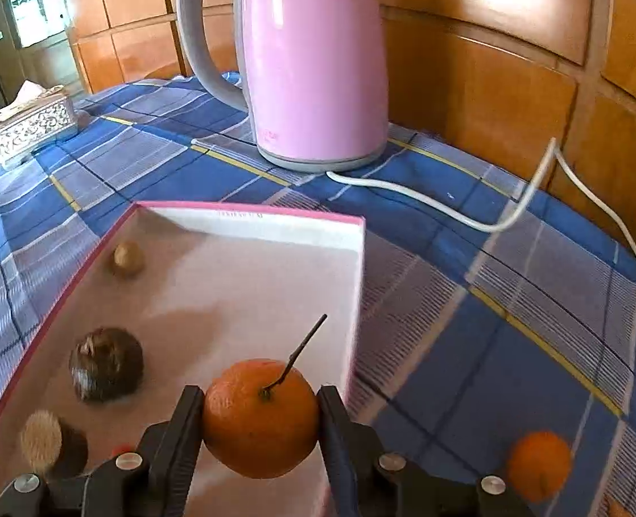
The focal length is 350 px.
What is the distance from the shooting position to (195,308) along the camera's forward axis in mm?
217

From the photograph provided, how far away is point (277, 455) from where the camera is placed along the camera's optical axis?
0.089 metres

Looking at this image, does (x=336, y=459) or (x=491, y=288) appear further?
(x=491, y=288)

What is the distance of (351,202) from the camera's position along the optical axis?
0.304 meters

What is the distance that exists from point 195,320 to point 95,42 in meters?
1.224

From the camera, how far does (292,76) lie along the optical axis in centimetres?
28.1

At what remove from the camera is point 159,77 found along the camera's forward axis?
0.763m

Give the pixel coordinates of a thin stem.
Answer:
[297, 352]

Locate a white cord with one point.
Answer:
(491,228)

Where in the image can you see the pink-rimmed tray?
(352, 302)

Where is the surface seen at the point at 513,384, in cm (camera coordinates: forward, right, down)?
(19.0, 12.9, 7.4)

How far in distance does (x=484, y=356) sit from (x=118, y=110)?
709mm

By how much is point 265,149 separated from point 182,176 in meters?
0.093

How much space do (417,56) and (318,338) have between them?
37.8 cm

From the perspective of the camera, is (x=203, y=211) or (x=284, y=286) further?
(x=203, y=211)

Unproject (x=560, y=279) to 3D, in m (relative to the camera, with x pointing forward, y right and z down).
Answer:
(0.254, 0.215, 0.011)

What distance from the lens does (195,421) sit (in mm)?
88

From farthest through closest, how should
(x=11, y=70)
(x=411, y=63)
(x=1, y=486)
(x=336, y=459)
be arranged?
(x=11, y=70)
(x=411, y=63)
(x=1, y=486)
(x=336, y=459)

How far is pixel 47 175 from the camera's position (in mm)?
399

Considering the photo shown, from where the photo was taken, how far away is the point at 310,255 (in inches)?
9.89
